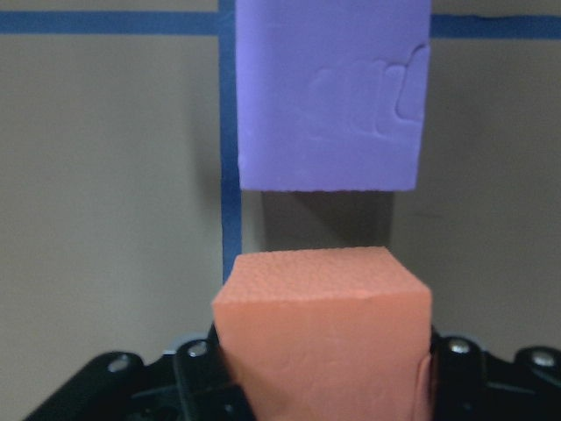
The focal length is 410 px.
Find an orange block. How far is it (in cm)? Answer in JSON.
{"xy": [324, 329], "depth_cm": 11.4}
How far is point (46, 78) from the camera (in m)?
0.18
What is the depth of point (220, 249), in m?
0.20
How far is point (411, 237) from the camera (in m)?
0.19
